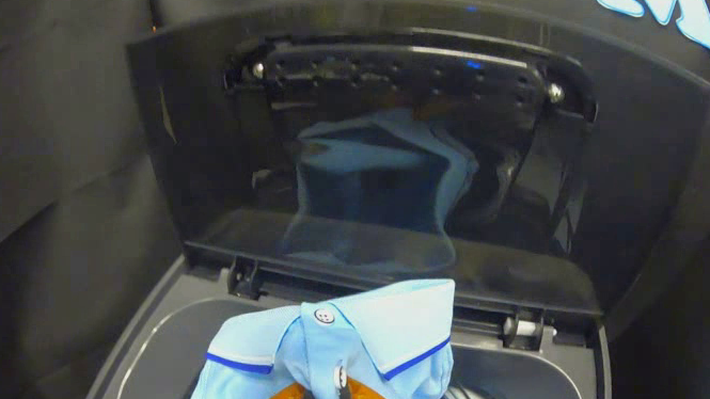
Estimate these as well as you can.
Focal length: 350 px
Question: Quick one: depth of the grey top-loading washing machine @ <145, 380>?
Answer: about 19.1 cm

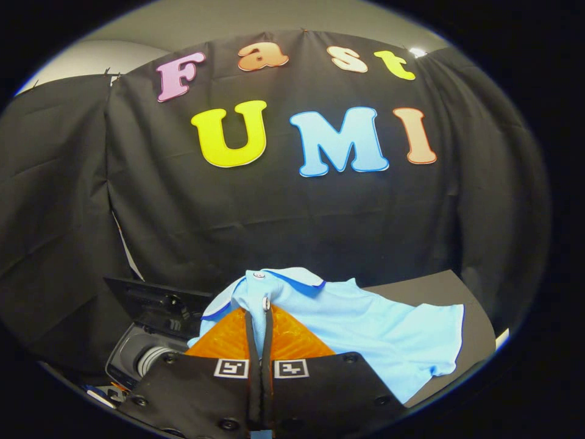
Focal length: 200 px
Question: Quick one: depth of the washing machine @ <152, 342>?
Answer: about 35.6 cm

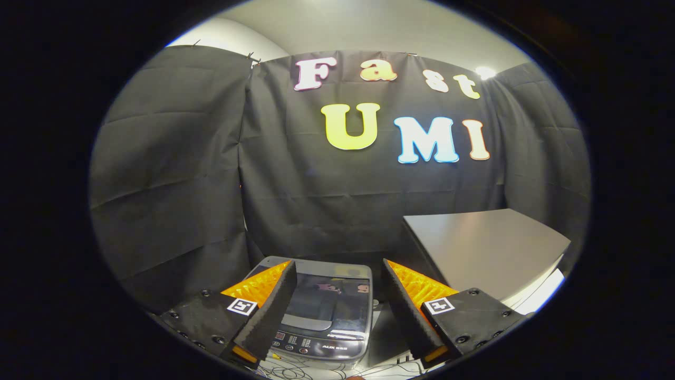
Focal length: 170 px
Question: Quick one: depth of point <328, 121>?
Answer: about 88.3 cm

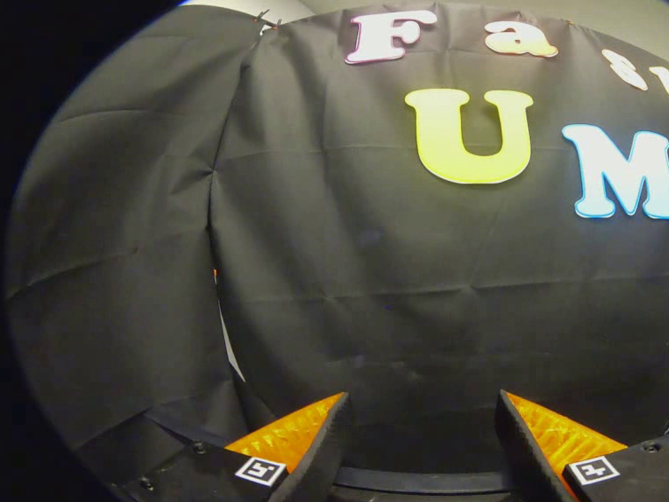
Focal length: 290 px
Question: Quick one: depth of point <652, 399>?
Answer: about 34.1 cm

